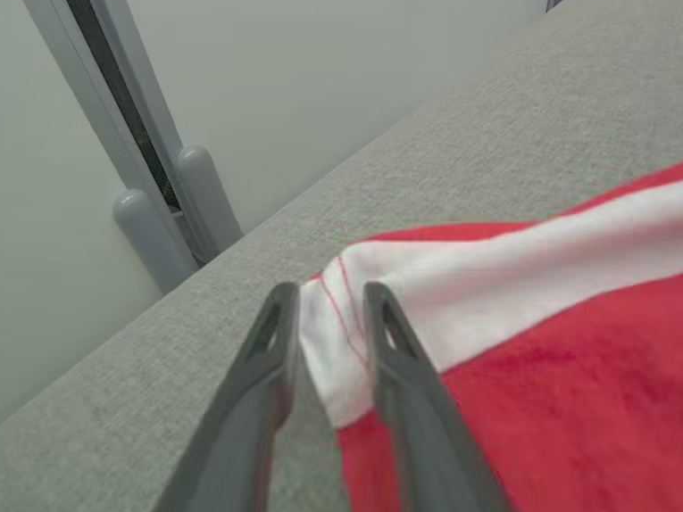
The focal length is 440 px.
Please report the distance between the lens and the surface at (193,114). 0.436 meters
Please report the distance between the lens and the surface at (216,230). 0.499 meters
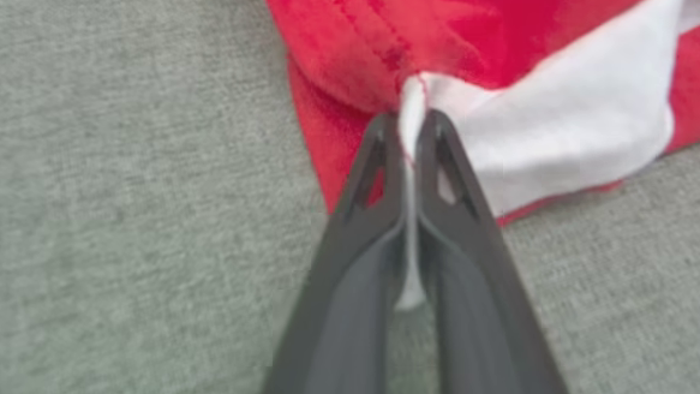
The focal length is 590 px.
Please report the distance between the lens and the surface at (318,115). 0.113 meters
Please report the distance between the lens and the surface at (96,131). 0.117 meters
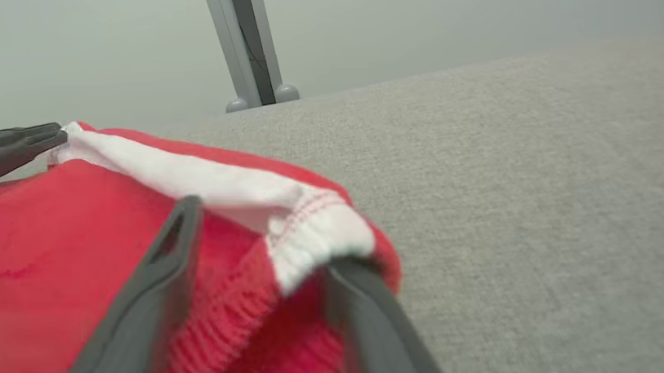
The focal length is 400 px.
Please report the distance between the lens and the surface at (512,210). 0.177 meters
Please report the distance between the lens and the surface at (647,197). 0.174 meters
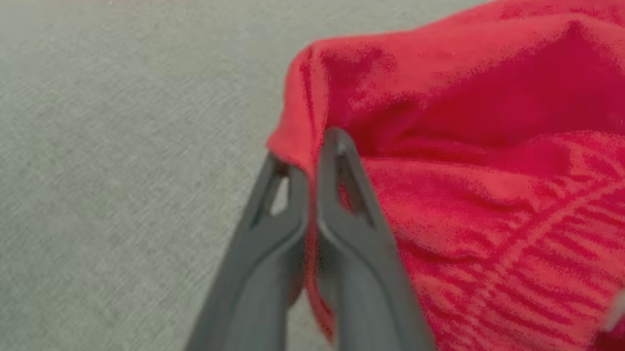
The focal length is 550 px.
Please report the distance between the lens and the surface at (186,226). 0.218 meters
Please report the distance between the lens and the surface at (141,104). 0.279 meters
